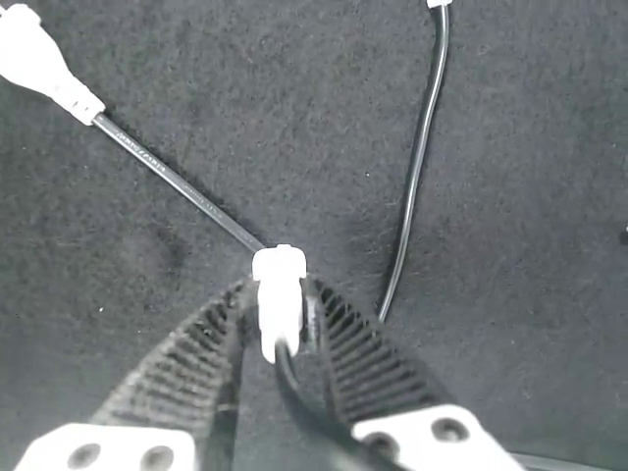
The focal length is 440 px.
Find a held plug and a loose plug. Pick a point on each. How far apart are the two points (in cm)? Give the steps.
Held plug: at (280, 303), depth: about 12.1 cm
Loose plug: at (38, 59), depth: about 15.0 cm
Difference across the image: about 11.3 cm
Depth difference = 15.0 - 12.1 = 2.9 cm
Total distance = sqrt(difference across the image^2 + depth difference^2) = sqrt(11.3^2 + 2.9^2) = 11.7 cm
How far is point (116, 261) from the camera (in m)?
0.17
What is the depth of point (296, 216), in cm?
16.6
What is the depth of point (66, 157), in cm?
15.9
